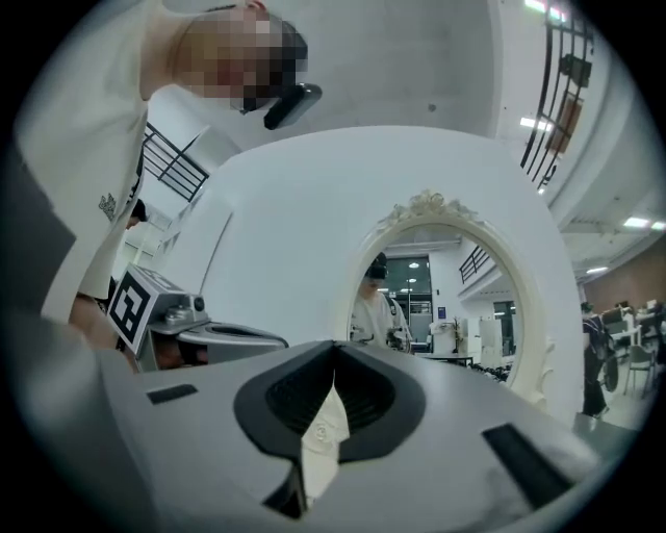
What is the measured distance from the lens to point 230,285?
704mm

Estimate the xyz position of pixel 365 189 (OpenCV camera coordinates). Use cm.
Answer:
(12.7, -28.3, 58.0)

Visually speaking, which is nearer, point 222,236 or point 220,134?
point 222,236

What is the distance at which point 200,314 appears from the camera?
0.491 ft

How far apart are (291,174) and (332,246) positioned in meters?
0.652

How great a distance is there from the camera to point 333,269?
0.504 metres

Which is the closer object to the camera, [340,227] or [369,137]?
[340,227]

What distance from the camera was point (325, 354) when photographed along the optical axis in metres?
0.093

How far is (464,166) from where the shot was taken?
44.2cm

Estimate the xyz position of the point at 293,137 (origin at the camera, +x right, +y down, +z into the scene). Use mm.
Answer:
(-369, -1160, 1226)

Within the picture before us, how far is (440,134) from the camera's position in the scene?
565 mm

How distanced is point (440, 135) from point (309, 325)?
1.021 meters

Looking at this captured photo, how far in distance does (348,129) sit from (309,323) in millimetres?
1192

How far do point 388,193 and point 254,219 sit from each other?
0.735m

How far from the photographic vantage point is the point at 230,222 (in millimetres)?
990

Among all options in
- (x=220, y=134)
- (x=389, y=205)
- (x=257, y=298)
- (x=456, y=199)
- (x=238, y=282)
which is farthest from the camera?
(x=220, y=134)

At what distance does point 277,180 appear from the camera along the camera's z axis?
937 mm
